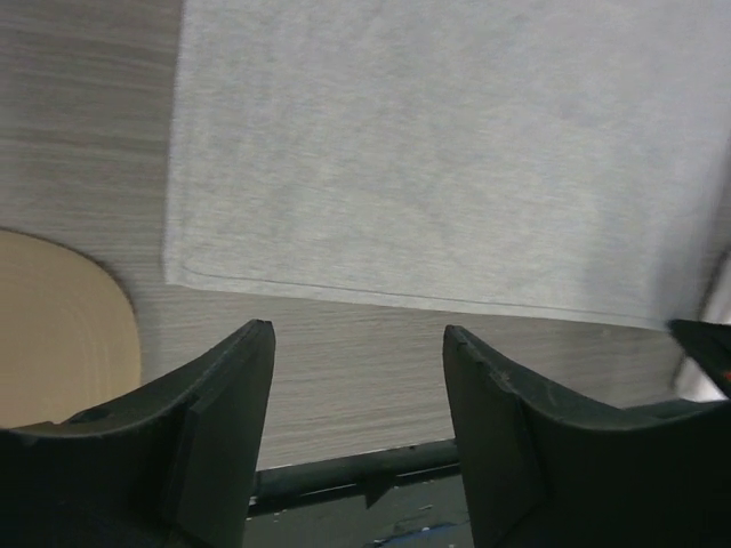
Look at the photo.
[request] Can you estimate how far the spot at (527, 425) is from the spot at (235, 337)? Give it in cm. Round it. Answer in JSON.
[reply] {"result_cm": 8}
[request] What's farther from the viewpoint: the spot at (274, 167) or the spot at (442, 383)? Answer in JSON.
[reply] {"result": "spot at (442, 383)"}
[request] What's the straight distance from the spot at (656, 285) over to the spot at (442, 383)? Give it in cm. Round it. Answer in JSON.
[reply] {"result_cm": 26}
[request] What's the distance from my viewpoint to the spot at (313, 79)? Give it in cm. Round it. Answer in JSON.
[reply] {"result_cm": 27}
